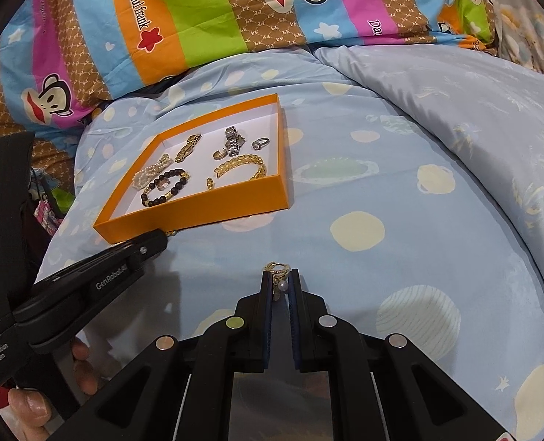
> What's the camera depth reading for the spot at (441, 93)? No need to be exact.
~178 millimetres
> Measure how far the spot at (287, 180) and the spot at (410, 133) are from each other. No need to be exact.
~142 millimetres
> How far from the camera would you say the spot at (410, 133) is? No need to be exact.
~192 millimetres
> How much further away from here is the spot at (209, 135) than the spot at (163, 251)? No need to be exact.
~141 millimetres
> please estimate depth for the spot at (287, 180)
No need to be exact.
~190 millimetres
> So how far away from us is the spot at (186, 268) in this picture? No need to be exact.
~157 millimetres
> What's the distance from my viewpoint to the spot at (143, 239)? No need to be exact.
~155 millimetres
